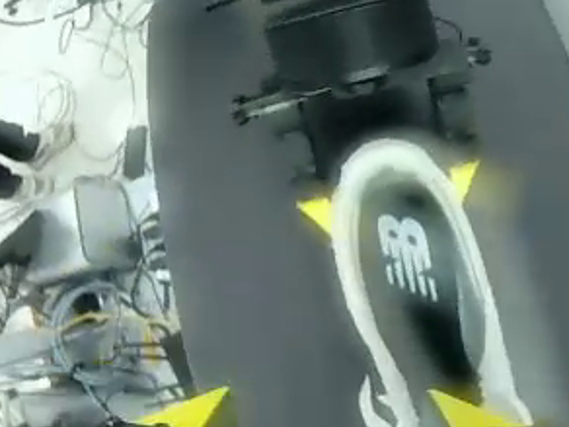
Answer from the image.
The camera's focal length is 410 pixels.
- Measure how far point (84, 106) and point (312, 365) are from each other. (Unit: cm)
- 143.4 cm.
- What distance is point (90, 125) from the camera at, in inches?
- 53.9 in.
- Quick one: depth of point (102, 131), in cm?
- 134.6 cm.
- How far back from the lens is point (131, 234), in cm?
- 112.0 cm.
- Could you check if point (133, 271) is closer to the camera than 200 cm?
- Yep.
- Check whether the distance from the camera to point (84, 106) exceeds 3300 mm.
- Nope.
